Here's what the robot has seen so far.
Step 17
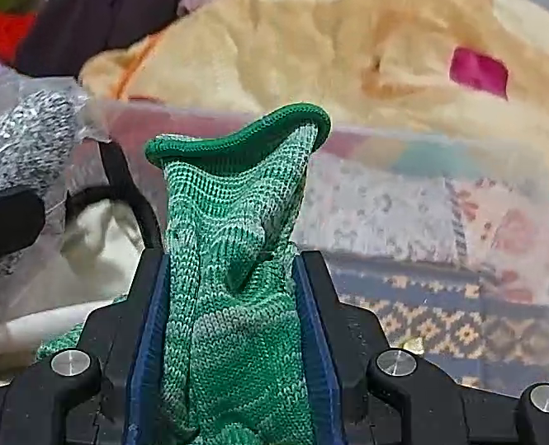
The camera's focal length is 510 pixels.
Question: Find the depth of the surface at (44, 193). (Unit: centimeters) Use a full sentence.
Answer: The camera sees the surface at (44, 193) at a depth of 14.1cm.

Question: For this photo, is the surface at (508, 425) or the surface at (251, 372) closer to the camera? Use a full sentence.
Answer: The nearer to the camera, of the surface at (508, 425) and the surface at (251, 372), is the surface at (508, 425).

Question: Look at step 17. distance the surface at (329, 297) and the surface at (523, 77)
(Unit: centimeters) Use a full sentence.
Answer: In the real scene, the surface at (329, 297) and the surface at (523, 77) are separated by 65.2cm, point to point.

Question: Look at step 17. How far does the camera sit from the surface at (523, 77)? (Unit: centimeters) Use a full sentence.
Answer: The photo places the surface at (523, 77) at a depth of 62.1cm.

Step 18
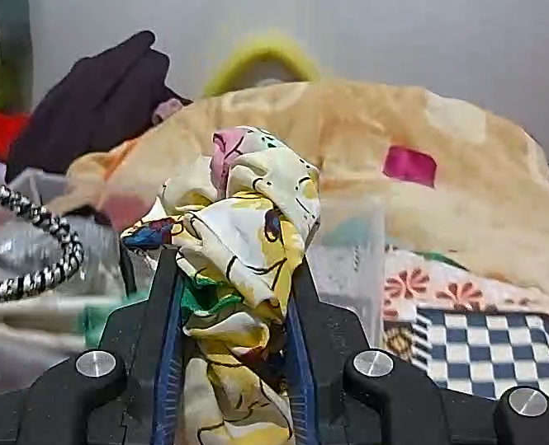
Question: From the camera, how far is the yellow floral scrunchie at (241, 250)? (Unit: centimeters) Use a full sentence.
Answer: Looking through the camera, the yellow floral scrunchie at (241, 250) is about 10.8cm away.

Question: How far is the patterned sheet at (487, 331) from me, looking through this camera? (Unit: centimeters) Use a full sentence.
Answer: From where the picture was taken, the patterned sheet at (487, 331) is about 31.7cm away.

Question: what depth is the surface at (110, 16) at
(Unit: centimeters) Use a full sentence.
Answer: From where the picture was taken, the surface at (110, 16) is about 159.5cm away.

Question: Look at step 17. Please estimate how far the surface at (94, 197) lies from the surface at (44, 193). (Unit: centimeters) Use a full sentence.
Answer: Measured point to point, the surface at (94, 197) and the surface at (44, 193) are 8.2cm apart.

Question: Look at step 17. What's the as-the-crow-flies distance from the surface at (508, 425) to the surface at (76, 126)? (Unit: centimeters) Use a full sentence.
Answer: The real-world distance between the surface at (508, 425) and the surface at (76, 126) is approximately 14.1cm.

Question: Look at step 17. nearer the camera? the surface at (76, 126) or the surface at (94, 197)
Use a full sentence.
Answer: In the comparison between the surface at (76, 126) and the surface at (94, 197), the closer to the camera is the surface at (76, 126).

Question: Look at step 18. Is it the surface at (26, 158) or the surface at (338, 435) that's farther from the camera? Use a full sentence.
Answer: Between the surface at (26, 158) and the surface at (338, 435), the greater distance from the camera belongs to the surface at (26, 158).

